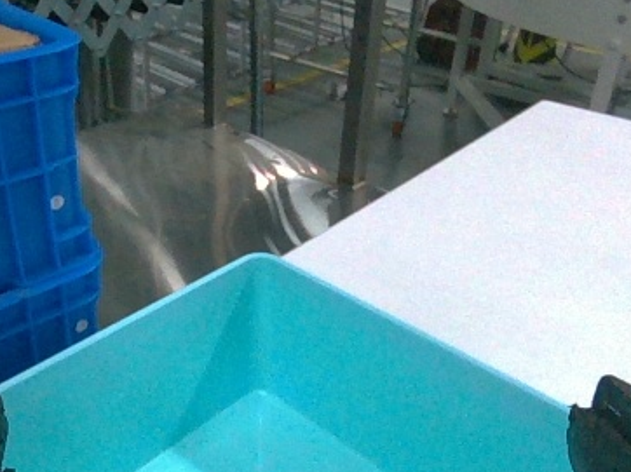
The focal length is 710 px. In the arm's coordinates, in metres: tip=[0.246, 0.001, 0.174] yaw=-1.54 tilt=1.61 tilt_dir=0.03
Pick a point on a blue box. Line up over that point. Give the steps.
Blue box: pixel (396, 378)
Where the gripper would land: below the image
Offset right in the image ≈ 0.075 m
Offset up in the image ≈ 0.211 m
Image right, in the arm's axes = (cos(yaw), sin(yaw)) = (cos(-1.54), sin(-1.54)) = (0.031, -1.000)
Image up, in the arm's axes = (-sin(yaw), cos(yaw)) = (1.000, 0.031)
Move = offset right × image right + offset up × image up = 0.075 × (0.031, -1.000) + 0.211 × (1.000, 0.031) = (0.213, -0.068) m
Goal = tip + move = (0.246, 0.001) + (0.213, -0.068) = (0.459, -0.067) m
Distance to move = √(0.213² + (-0.068)²) = 0.224 m
Lined up before the move (within 0.02 m)? 0.224 ≥ 0.02, so no
